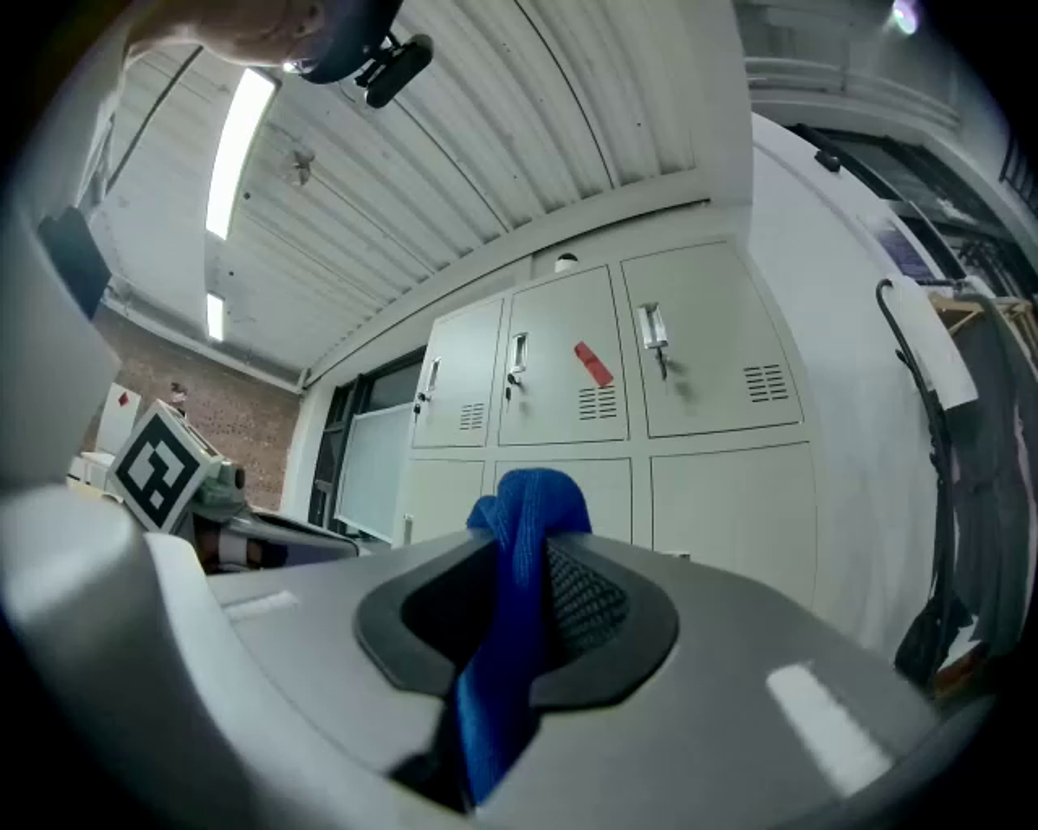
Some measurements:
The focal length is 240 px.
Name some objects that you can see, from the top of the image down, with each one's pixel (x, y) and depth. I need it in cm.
1. grey metal locker: [712, 355]; 34.9 cm
2. grey metal locker: [456, 381]; 61.6 cm
3. grey metal locker: [555, 397]; 46.7 cm
4. grey metal locker: [605, 483]; 37.4 cm
5. grey metal locker: [437, 496]; 52.7 cm

